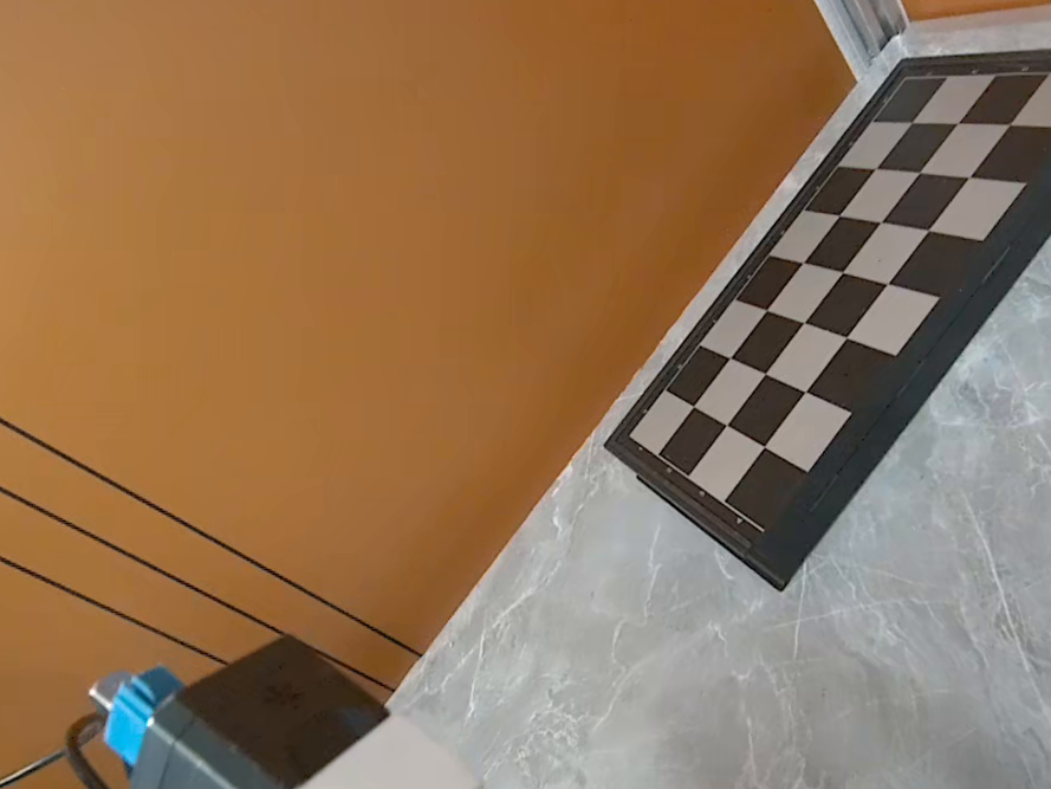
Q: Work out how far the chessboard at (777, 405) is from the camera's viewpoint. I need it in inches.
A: 17.2 in
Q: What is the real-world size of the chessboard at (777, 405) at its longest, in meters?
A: 0.316 m
